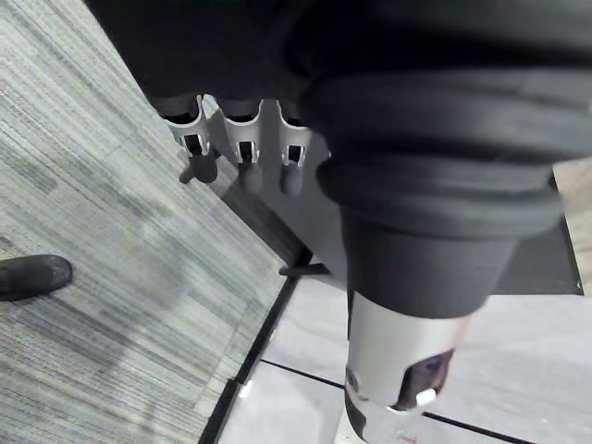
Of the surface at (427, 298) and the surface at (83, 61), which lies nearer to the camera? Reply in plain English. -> The surface at (427, 298) is closest.
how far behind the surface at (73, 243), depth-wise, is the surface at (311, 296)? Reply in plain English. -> Depth difference is 18.7cm.
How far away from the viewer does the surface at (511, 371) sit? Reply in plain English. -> About 37.4cm from the camera.
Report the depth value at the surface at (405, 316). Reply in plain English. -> Somewhere near 7.0cm.
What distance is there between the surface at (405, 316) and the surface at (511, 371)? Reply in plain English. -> That's roughly 42.8cm.
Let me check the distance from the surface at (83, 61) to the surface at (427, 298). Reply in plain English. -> ~82.9cm
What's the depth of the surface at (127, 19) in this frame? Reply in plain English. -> Looks like 6.1cm.
